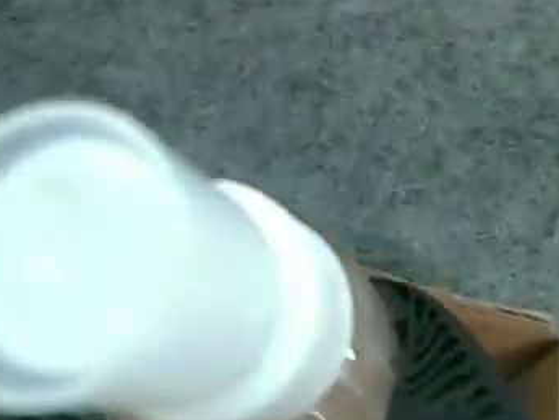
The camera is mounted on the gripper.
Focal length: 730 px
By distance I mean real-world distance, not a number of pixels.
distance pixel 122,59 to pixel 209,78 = 1.2 in.
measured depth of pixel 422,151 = 8.7 in.
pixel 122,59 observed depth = 9.2 in.
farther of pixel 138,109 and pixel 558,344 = Pixel 138,109.
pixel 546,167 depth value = 8.7 in.
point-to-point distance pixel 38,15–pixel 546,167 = 6.7 in.
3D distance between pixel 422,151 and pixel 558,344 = 3.2 in.
